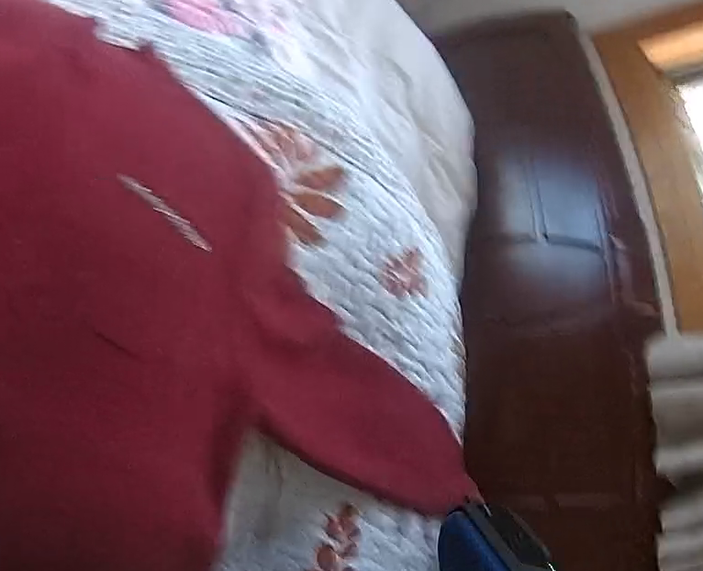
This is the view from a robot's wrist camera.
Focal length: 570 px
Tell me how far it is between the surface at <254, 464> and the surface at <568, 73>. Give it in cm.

143.1 cm

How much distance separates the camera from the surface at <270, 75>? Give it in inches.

24.2 in

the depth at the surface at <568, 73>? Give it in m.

1.450 m

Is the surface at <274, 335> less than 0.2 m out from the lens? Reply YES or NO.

NO

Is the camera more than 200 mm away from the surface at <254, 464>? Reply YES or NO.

YES

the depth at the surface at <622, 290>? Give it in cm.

111.6 cm

